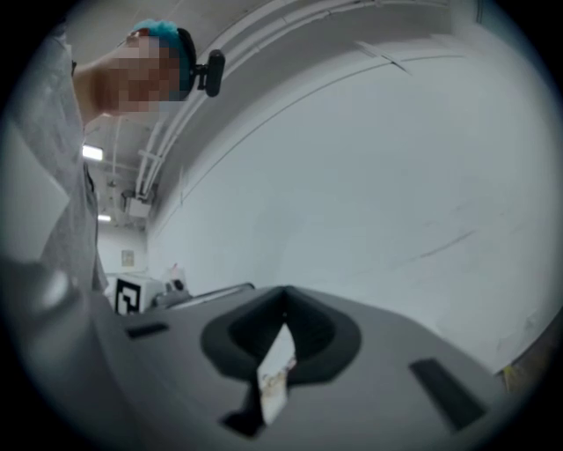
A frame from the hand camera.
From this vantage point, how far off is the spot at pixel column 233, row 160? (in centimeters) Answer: 92.9 centimeters.
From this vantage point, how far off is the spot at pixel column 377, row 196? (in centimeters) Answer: 45.2 centimeters.
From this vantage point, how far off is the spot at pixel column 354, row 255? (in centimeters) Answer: 47.9 centimeters.
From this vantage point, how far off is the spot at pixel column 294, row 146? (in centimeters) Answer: 67.2 centimeters.
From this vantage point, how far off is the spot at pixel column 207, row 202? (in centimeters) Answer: 106.1 centimeters.
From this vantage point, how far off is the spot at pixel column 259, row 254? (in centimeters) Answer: 71.9 centimeters.
